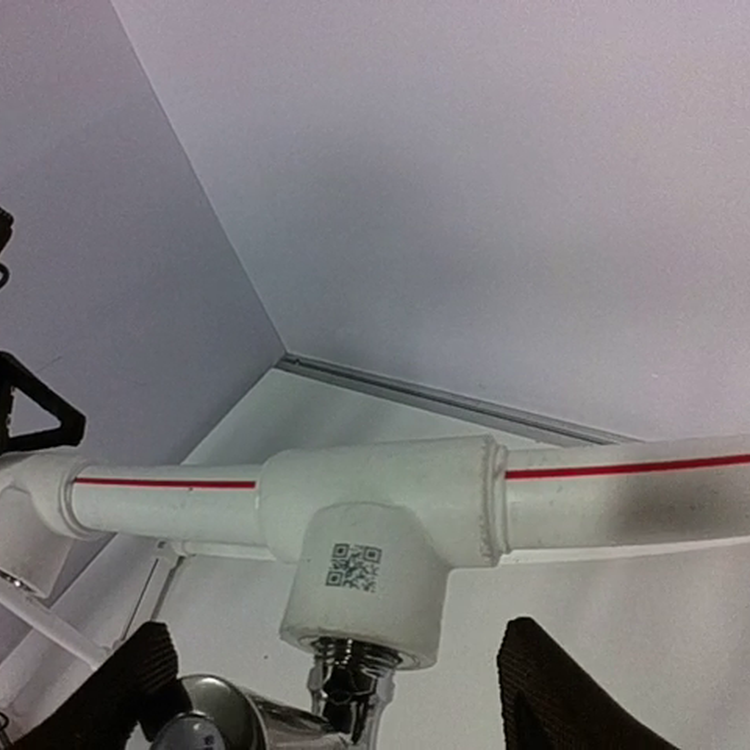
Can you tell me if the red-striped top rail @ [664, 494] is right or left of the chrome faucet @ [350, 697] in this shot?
Right.
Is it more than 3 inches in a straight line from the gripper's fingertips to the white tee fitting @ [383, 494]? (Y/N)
N.
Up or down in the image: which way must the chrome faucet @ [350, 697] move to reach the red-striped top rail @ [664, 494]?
Up.
